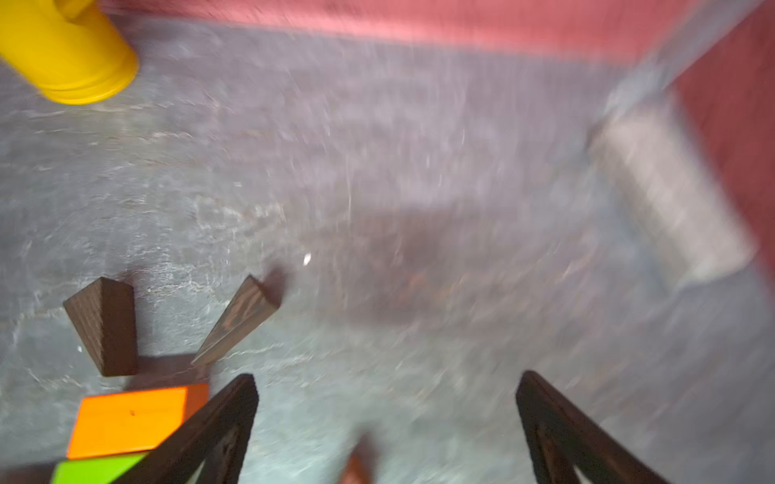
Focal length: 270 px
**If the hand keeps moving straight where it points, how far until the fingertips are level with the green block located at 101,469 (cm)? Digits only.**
1.8

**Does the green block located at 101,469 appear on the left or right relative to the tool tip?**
left

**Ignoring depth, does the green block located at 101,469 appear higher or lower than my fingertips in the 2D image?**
lower

